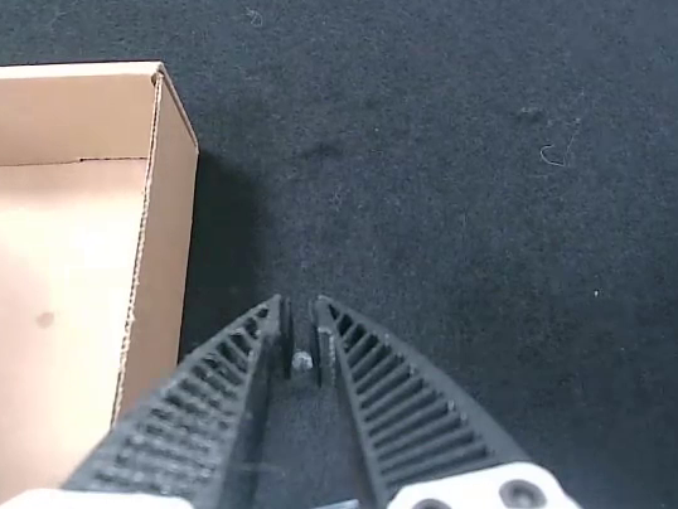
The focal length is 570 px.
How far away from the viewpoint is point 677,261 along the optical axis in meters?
0.211

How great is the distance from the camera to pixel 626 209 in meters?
0.221

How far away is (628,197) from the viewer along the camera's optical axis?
0.731 ft

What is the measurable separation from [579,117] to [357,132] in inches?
3.67

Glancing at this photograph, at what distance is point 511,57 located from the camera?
25.4 centimetres

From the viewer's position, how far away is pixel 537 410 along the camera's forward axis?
0.193m

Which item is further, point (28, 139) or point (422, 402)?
point (28, 139)

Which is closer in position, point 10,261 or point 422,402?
point 422,402

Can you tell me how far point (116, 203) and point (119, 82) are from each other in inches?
2.05

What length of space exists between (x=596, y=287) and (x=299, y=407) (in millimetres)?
116

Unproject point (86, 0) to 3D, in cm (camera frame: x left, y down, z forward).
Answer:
(12.6, -12.7, 28.5)

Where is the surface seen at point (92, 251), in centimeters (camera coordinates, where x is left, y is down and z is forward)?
(9.7, -0.1, 22.6)

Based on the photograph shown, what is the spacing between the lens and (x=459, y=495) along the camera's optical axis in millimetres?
79

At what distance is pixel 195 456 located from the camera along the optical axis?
3.52 inches

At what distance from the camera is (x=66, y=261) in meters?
0.225

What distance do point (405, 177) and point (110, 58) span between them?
5.95 inches

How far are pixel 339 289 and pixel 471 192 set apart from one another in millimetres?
66

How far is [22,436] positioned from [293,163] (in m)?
0.140

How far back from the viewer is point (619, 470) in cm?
18.4

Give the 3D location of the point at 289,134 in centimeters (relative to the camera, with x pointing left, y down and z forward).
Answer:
(2.1, -5.2, 24.5)

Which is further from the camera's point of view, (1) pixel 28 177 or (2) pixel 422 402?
(1) pixel 28 177
